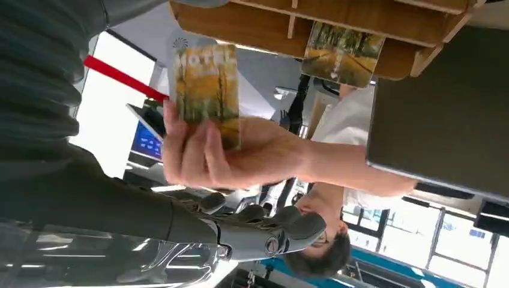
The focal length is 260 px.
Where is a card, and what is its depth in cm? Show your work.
Pixel: (343, 49)
Endpoints: (307, 46), (376, 63)
Size in the image = √((376 − 307)² + (63 − 46)²) = 71 px
Physical size ≈ 5.3 cm
Depth = focal length × physical size ÷ size in the image = 260 × 5.3 ÷ 71 = 19.4 cm
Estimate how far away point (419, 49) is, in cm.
19.7
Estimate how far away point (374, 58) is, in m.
0.19
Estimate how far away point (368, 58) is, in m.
0.19
